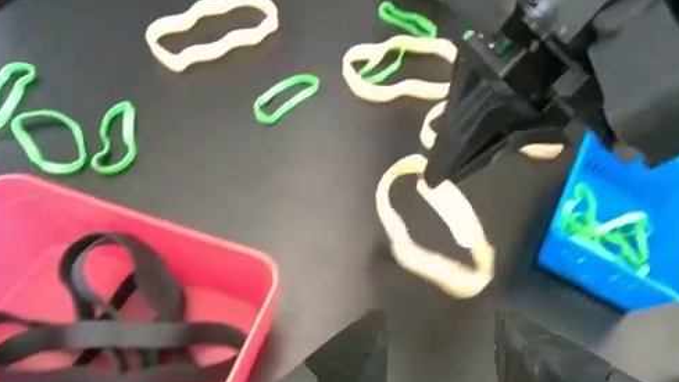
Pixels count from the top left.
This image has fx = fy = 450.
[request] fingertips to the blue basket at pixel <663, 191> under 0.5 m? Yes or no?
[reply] yes
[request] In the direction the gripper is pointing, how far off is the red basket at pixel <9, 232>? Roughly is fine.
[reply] 7 in
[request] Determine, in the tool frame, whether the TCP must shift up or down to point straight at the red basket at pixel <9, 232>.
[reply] down
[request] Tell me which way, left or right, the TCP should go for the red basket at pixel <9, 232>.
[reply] left
